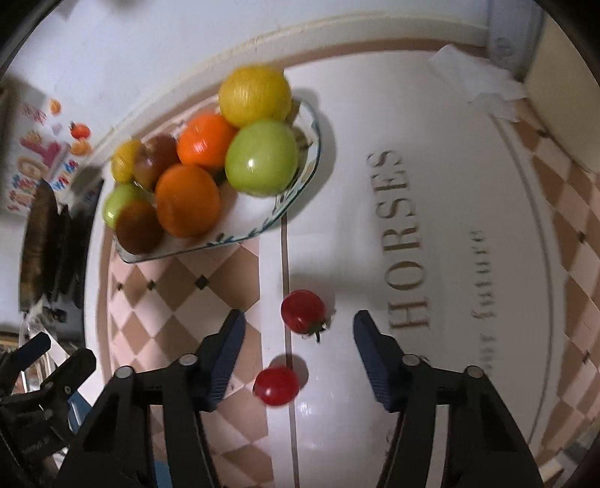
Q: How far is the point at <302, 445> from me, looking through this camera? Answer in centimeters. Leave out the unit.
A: 14.1
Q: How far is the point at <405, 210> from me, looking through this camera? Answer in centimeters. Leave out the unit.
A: 15.5
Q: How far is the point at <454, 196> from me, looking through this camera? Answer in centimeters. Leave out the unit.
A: 14.5
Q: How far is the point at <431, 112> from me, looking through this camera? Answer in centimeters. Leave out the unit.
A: 16.1
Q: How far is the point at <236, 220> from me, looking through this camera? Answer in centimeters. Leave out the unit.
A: 18.5
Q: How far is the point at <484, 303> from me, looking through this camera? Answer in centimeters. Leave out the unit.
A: 12.3
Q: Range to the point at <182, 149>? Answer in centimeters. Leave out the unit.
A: 17.5
